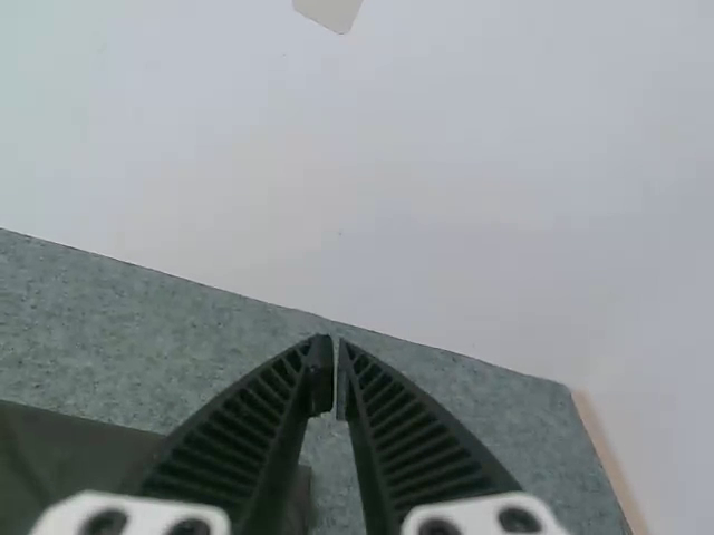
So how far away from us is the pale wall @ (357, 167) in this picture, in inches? Somewhere near 20.8 inches.
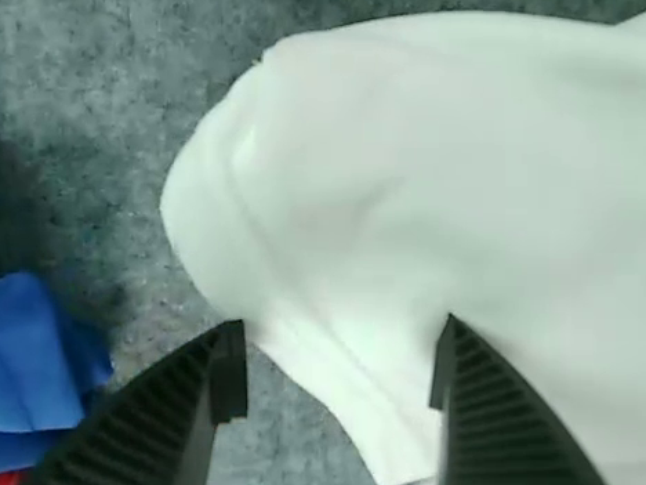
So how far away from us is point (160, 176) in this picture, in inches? Somewhere near 5.8 inches.
